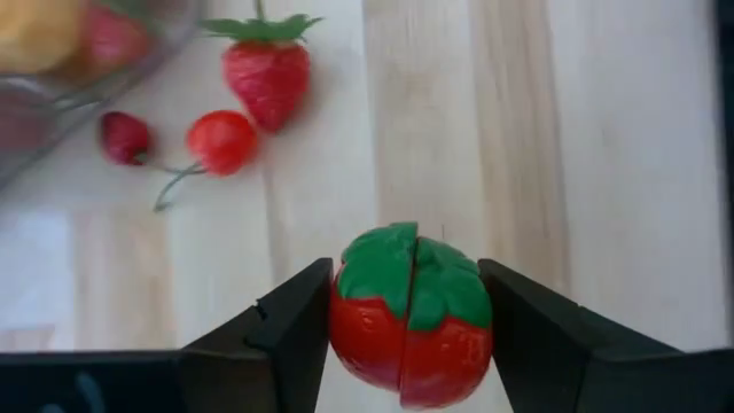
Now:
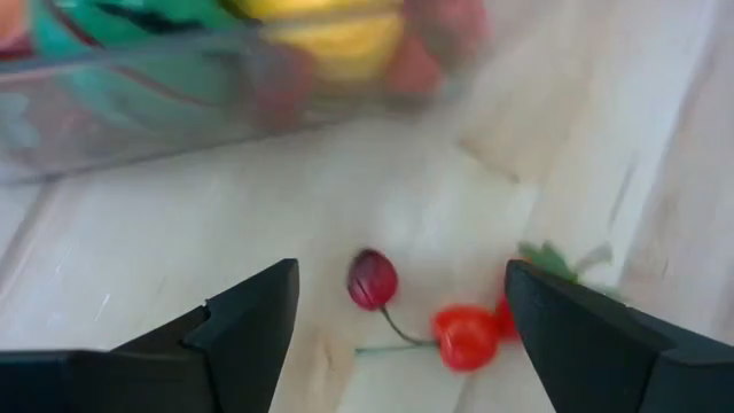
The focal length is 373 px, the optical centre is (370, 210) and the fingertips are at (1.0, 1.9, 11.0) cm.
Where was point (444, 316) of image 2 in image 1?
[191, 131]
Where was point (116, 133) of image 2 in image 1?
out of view
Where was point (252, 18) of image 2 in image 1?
out of view
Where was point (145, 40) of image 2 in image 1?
out of view
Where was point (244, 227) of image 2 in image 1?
out of view
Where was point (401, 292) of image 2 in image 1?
[164, 140]
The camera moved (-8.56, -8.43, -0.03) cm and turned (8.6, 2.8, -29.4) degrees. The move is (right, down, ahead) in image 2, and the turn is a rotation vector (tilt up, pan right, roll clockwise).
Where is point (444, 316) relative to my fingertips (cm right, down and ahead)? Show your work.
Match in image 1: (191, 131)
Lens distortion: small
Corrected for the turn = (191, 131) rotated by (-8.6, -2.8, 29.4) degrees = (224, 104)
Shift in x = 224 - 444 = -220 px
Pixels from centre = 224 - 370 = -146 px
Depth = (focal length * move right - pixels from centre * move ahead) / shift = (373 * (-8.56) - (-146) * (-0.03)) / (-220) = (-3192.88 - 4.38) / (-220) = -3197.26 / (-220) = 14.5 cm
Right of the camera = (x - centre x) * depth / focal length = (444 - 370) * 14.5 / 373 = 2.9 cm
Down from the camera = (y - centre y) * depth / focal length = (316 - 210) * 14.5 / 373 = 4.1 cm
Offset = (right, down, depth) - fingertips = (2.9, 4.1, 14.5) - (1.0, 1.9, 11.0) = (1.9, 2.2, 3.5) cm
If I closed now, would that point be between the fingertips? no
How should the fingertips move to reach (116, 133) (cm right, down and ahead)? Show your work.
Match in image 1: out of view, so can't triangulate
Depth ~ 14.2 cm
Right of the camera = (x - centre x) * depth / focal length = (116 - 370) * 14.2 / 373 = -9.7 cm
Down from the camera = (y - centre y) * depth / focal length = (133 - 210) * 14.2 / 373 = -2.9 cm
Offset = (right, down, depth) - fingertips = (-9.7, -2.9, 14.2) - (1.0, 1.9, 11.0) = (-10.7, -4.8, 3.2) cm
If I closed now, would that point be between the fingertips? no
